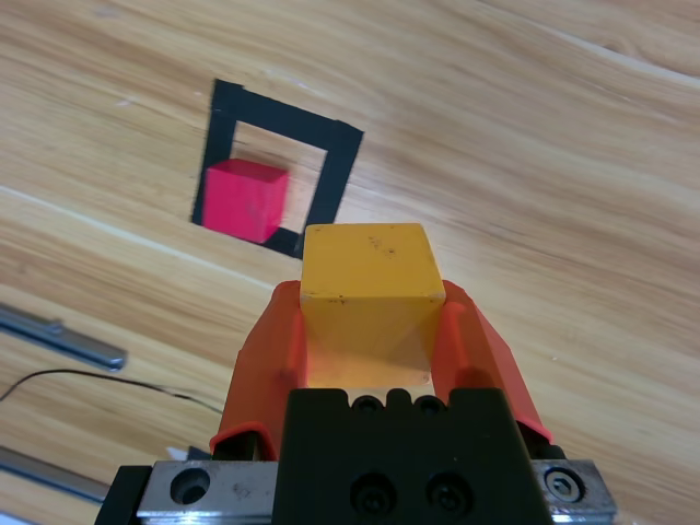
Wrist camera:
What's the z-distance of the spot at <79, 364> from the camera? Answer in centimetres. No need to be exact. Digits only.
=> 39
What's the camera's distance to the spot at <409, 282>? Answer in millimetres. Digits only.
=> 123
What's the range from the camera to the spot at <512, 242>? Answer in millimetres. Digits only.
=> 289
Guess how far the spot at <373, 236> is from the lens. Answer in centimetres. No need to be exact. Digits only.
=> 14
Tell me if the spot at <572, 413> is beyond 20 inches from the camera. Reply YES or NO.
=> NO
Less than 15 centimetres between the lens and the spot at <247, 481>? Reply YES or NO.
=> YES
